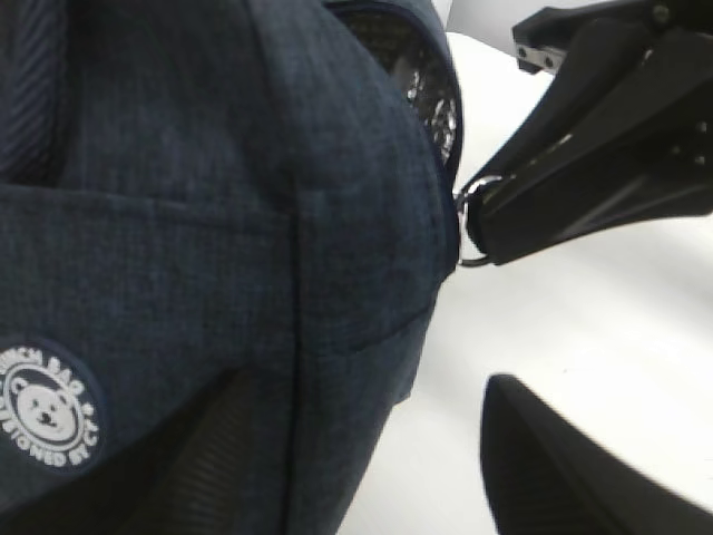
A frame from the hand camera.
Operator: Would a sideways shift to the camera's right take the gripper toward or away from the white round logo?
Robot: away from
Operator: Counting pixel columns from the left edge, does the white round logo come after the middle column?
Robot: no
